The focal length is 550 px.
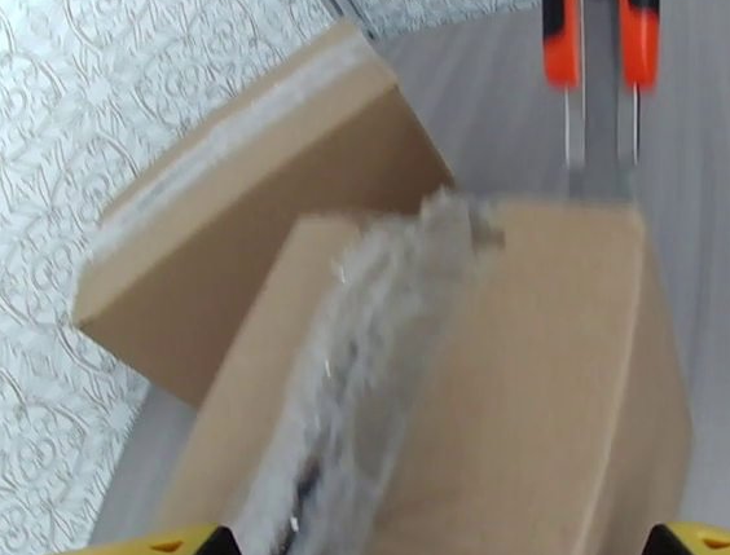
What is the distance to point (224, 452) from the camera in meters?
0.159

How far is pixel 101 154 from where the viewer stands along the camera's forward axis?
0.486 m

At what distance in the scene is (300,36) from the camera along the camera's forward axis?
26.99 inches

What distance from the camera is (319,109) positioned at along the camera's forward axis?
0.264 meters

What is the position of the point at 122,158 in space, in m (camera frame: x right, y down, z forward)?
(-0.252, -0.121, 0.505)

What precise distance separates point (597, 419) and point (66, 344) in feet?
1.613

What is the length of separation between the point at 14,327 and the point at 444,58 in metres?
0.521

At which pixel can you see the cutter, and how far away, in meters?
(598,0), 0.114 meters

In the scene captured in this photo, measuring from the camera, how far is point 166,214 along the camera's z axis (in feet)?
0.949

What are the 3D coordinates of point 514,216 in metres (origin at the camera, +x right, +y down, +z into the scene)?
(0.041, -0.017, 0.145)

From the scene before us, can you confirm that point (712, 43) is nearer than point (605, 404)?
No

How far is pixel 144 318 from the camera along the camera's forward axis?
28.9 centimetres

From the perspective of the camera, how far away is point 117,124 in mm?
498

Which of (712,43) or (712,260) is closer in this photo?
(712,260)

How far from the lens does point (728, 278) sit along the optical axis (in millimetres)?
261

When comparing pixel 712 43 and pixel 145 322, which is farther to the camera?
pixel 712 43

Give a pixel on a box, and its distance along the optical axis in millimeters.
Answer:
[508, 414], 117 millimeters

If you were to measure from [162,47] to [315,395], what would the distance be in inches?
20.57

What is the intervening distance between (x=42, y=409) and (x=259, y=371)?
0.396 metres
